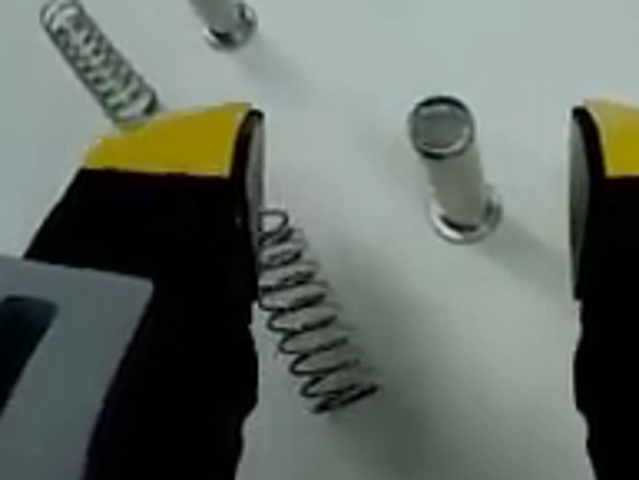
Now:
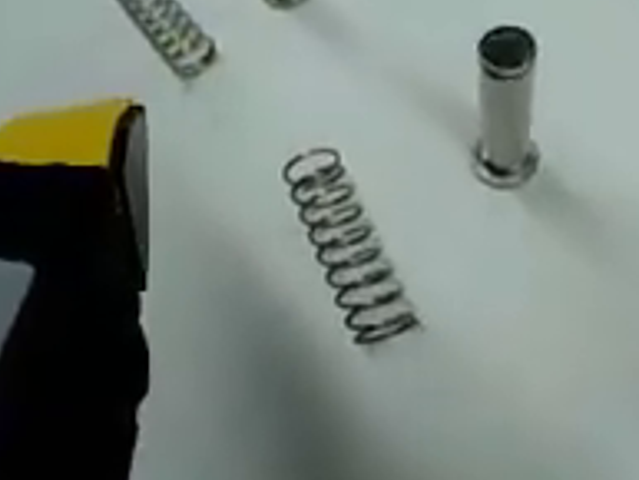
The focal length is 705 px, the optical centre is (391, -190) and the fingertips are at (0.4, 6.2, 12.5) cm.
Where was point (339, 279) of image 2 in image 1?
[294, 346]
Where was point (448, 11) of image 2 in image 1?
[392, 45]
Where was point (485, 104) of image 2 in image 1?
[429, 171]
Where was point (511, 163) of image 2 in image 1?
[470, 218]
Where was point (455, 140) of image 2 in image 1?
[410, 193]
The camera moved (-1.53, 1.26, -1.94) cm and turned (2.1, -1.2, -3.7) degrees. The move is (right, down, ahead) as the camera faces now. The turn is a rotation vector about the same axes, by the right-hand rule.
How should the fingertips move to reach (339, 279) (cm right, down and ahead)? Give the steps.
Same point in image 1: (294, 346)
Lens distortion: too large to triangulate
Depth by eye: about 14.2 cm
Right of the camera: about -1.3 cm
Down from the camera: about 11.3 cm
Offset = (right, down, depth) - fingertips = (-1.3, 11.3, 14.2) - (0.4, 6.2, 12.5) = (-1.7, 5.1, 1.7) cm
If I closed now, would that point be between the fingertips? no
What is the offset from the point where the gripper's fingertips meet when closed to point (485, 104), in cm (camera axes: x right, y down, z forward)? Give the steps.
Same point in image 1: (429, 171)
Lens distortion: too large to triangulate
Depth by eye: about 14.0 cm
Right of the camera: about 2.0 cm
Down from the camera: about 6.3 cm
Offset = (right, down, depth) - fingertips = (2.0, 6.3, 14.0) - (0.4, 6.2, 12.5) = (1.6, 0.1, 1.5) cm
If I closed now, would that point be between the fingertips? maybe
